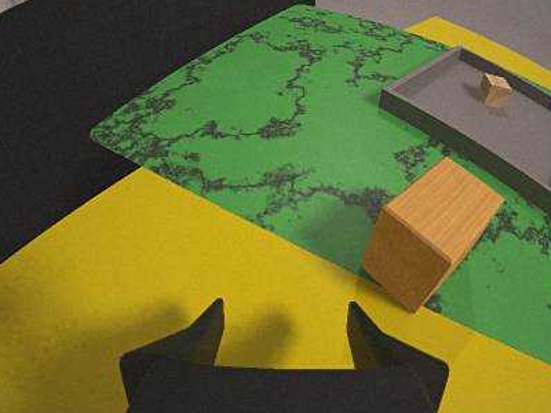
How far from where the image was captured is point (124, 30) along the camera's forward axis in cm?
49.3

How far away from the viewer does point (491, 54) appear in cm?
48.8

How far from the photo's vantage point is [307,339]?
0.203 meters

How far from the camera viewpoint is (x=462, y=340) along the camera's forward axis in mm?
198

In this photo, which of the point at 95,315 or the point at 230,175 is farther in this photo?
the point at 230,175

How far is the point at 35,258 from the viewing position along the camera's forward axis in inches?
9.14

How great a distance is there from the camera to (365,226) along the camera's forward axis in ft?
0.843

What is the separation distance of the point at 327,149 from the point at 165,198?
0.142 meters

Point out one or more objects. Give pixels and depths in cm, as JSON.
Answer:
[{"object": "cube", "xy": [493, 91], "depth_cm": 35.6}, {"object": "block", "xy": [429, 231], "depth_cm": 17.6}, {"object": "tray", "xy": [508, 128], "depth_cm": 34.3}]

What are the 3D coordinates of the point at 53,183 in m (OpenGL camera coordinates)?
(-0.382, 0.039, -0.543)

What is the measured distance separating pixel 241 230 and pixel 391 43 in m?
0.388

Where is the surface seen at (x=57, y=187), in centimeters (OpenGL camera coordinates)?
(-38.0, 3.2, -55.4)

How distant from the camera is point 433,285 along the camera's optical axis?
183 mm

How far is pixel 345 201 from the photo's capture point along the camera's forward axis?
0.272 m

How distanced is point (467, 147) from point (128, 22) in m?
0.507

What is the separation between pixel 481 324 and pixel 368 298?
8.1 cm
